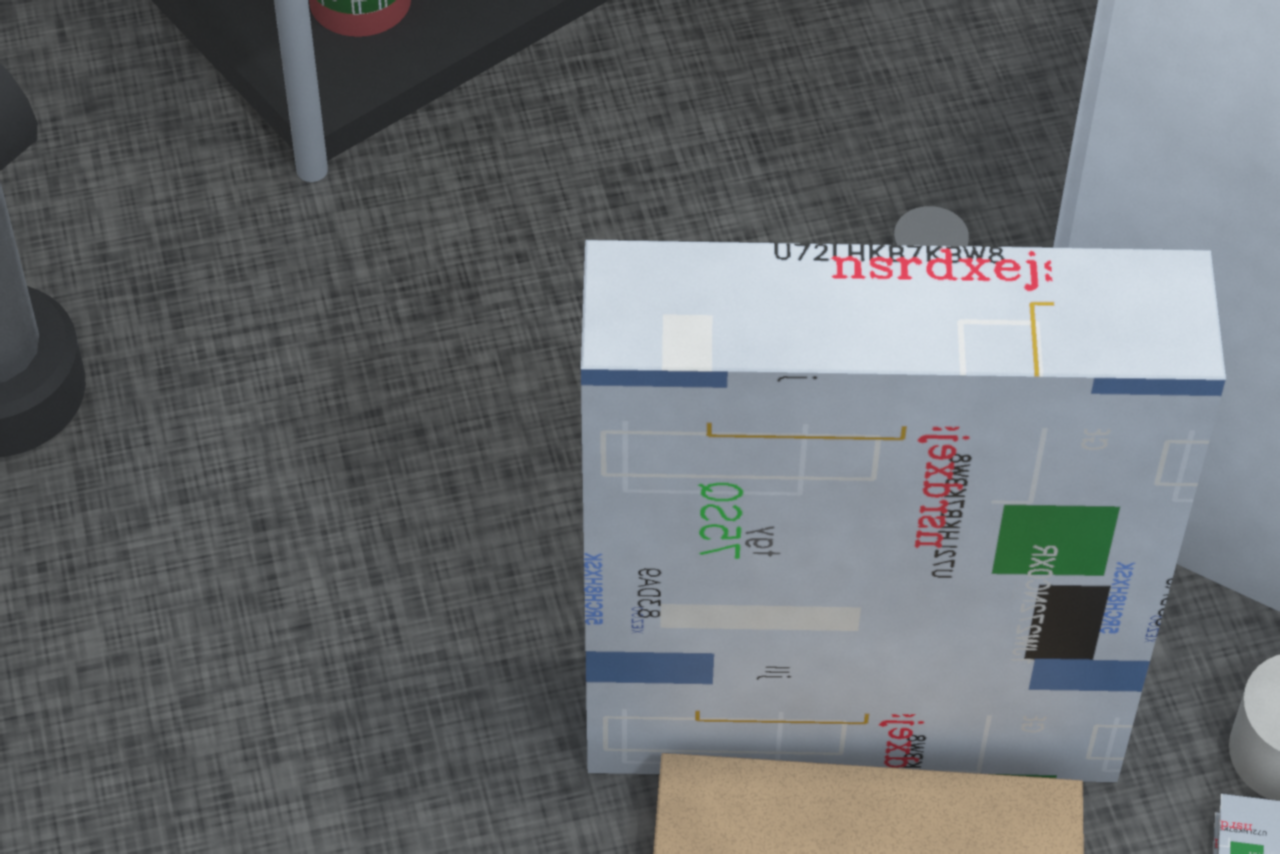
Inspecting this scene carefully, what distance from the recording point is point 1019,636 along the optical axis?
3.725ft

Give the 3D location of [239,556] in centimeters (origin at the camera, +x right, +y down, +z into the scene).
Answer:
(-16.8, 5.4, 128.4)

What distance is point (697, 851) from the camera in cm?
117.3

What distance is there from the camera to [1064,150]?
1417 millimetres

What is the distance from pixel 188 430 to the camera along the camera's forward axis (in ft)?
4.338

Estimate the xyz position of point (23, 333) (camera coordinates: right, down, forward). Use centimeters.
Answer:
(-25.8, -3.9, 128.3)

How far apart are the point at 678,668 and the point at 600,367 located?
0.625 ft

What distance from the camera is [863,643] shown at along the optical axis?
114.1 cm

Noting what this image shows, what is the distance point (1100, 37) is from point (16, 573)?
506 millimetres

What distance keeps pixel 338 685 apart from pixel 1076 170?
0.364m

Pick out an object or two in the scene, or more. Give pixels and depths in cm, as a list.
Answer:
- box (885, 498): 106.3 cm

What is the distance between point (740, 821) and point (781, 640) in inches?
3.30

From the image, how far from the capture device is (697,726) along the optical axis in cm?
119.3

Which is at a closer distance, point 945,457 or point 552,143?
point 945,457

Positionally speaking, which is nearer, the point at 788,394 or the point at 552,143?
the point at 788,394

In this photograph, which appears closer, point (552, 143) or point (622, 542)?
point (622, 542)

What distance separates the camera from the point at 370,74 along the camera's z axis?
55.89 inches

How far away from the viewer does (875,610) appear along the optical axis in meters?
1.122
